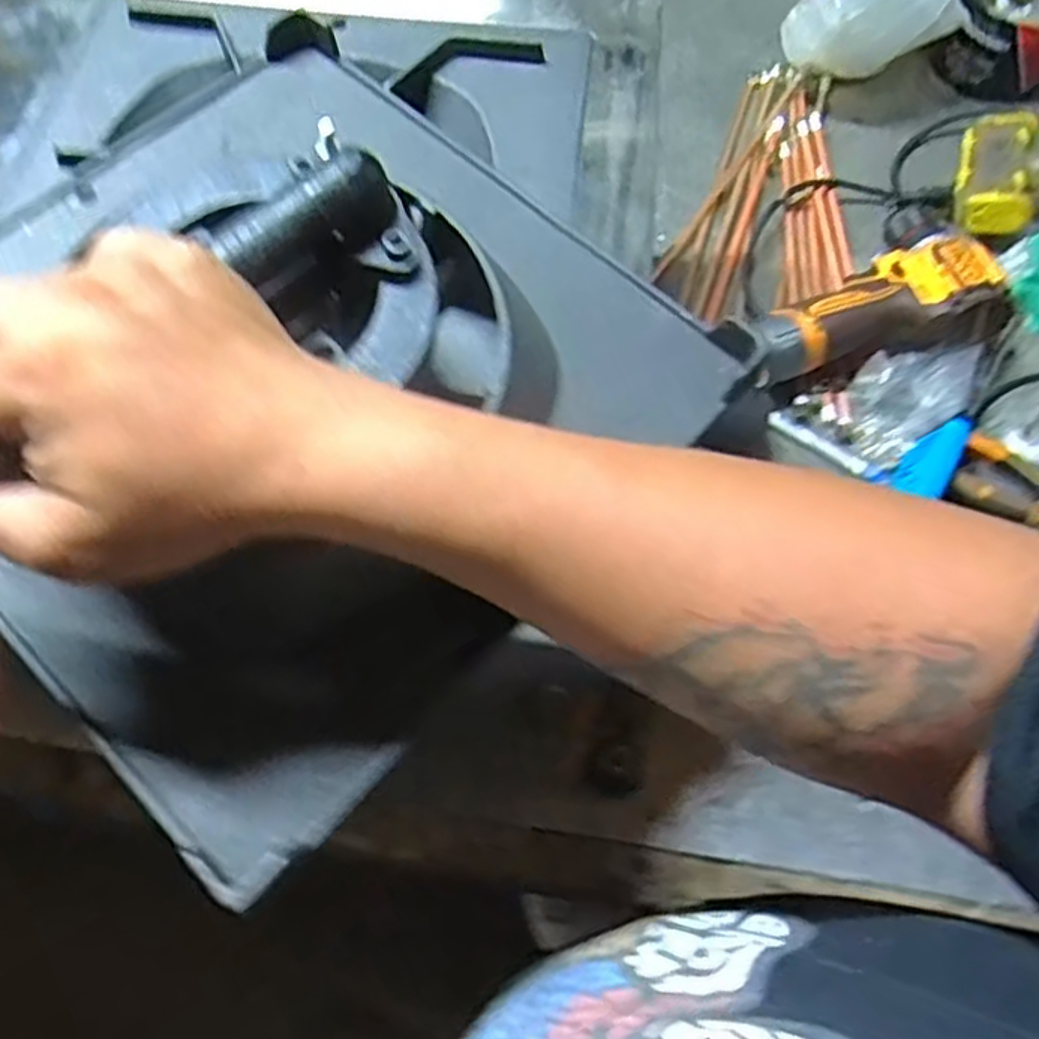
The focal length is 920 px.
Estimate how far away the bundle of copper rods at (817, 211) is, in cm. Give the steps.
Edge pixels: (806, 90), (806, 300)
Actual size ~ 19.7 cm
Size in pixels = 300 - 90 = 210 px
Distance = focal length * actual size / size in pixels = 920 * 19.7 / 210 = 86.3 cm
